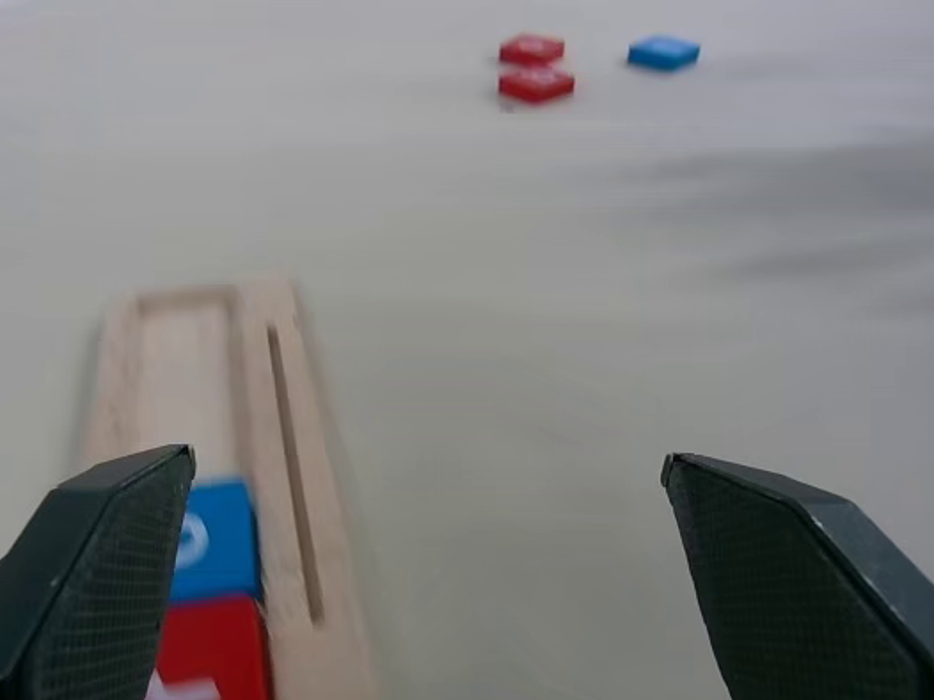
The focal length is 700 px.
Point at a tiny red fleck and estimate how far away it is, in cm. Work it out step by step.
Pixel: (526, 48)
Endpoints: (499, 49), (563, 49)
Apparent span = 563 − 499 = 64 px
True span ≈ 3.8 cm
Distance = focal length × true span ÷ apparent span = 700 × 3.8 ÷ 64 = 41.6 cm
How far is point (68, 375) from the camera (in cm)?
21.2
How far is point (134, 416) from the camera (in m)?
0.196
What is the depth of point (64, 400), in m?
0.204
